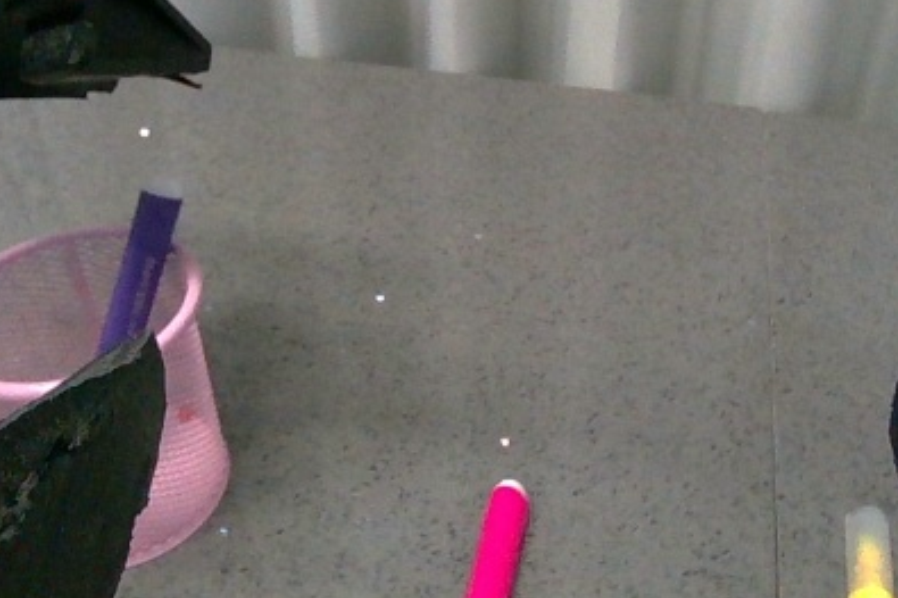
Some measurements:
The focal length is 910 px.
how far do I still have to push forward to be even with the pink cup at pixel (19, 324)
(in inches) 7.5 inches.
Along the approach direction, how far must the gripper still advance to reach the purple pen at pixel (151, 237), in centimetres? 18.2 centimetres along the approach axis.
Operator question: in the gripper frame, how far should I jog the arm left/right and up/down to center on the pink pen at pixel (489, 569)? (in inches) To line the gripper up with the pink pen at pixel (489, 569) in its own frame, it should move 0.1 inches to the right and 8.3 inches down.
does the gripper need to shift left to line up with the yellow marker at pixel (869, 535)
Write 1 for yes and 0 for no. 0
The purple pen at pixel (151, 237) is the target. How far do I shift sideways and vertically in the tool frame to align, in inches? In the tool frame, pointing the fingers straight at the purple pen at pixel (151, 237) calls for a shift of 4.4 inches to the left and 4.0 inches down.
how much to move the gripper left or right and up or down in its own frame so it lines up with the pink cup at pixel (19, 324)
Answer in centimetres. The in-plane displacement from the gripper axis to the pink cup at pixel (19, 324) amounts to 17.3 centimetres to the left and 14.7 centimetres down.
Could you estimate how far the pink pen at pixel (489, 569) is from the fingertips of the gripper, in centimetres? I estimate 25.0 centimetres.
